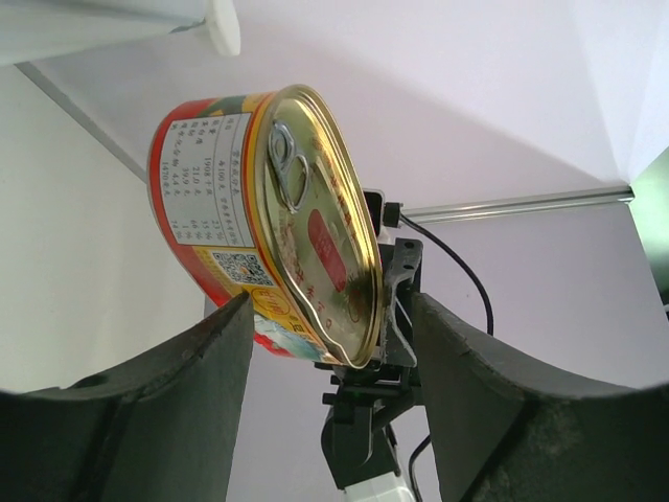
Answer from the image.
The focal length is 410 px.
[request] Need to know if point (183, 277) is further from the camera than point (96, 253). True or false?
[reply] true
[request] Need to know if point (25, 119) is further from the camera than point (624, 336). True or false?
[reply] false
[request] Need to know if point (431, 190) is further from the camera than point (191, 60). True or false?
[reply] true
